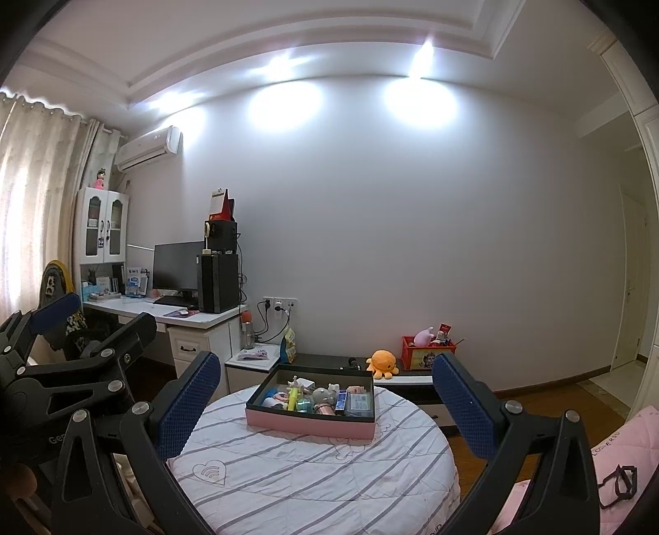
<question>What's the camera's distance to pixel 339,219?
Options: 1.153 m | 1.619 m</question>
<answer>1.619 m</answer>
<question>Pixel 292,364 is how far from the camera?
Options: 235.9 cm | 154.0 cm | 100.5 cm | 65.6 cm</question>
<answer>154.0 cm</answer>
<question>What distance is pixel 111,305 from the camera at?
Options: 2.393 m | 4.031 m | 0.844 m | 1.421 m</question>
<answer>1.421 m</answer>
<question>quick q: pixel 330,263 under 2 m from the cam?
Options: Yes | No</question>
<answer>Yes</answer>
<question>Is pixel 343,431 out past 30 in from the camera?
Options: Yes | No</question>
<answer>No</answer>
